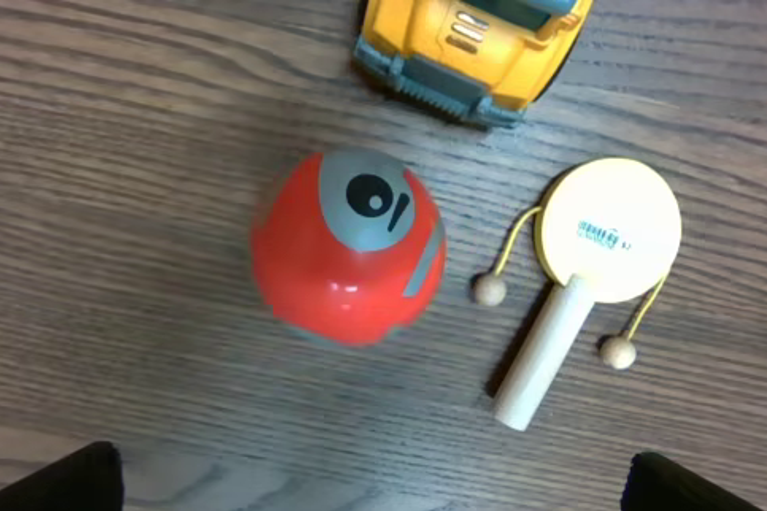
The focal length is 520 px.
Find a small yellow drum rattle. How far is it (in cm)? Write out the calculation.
Position in the image: (608, 219)
Edges: (494, 409), (655, 174)
Span in pixels = sqrt((655 - 494)^2 + (409 - 174)^2) = 285 px
Physical span ≈ 9.9 cm
Distance = focal length * physical span / span in pixels = 520 * 9.9 / 285 = 18.1 cm
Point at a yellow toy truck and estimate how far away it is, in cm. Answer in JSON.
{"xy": [472, 54], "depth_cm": 13.6}
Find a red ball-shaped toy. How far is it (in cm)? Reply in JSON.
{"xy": [348, 232], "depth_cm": 12.8}
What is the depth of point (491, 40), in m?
0.13
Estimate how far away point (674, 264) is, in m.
0.19
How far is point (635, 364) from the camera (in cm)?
19.8
